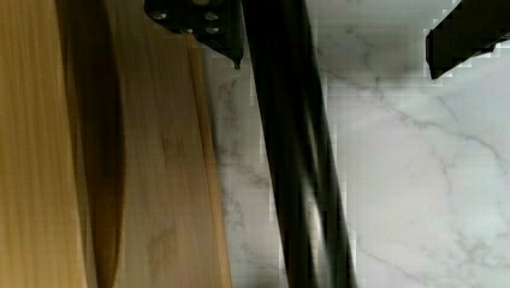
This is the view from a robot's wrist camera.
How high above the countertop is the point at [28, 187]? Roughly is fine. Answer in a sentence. It's 13 cm up.
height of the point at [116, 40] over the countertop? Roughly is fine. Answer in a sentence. Its height is 10 cm.
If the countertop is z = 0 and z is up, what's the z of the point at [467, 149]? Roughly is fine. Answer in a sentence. Its height is 0 cm.
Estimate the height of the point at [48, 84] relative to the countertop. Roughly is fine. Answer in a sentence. Its height is 13 cm.
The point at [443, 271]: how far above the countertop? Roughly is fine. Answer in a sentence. Its height is 0 cm.
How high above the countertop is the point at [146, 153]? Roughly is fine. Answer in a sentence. Its height is 9 cm.
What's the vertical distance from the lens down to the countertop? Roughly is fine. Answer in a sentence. It's 21 cm up.
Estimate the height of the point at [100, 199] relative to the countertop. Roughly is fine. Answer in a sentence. It's 12 cm up.
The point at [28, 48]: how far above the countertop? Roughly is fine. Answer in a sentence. It's 13 cm up.
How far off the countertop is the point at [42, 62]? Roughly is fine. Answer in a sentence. It's 13 cm up.
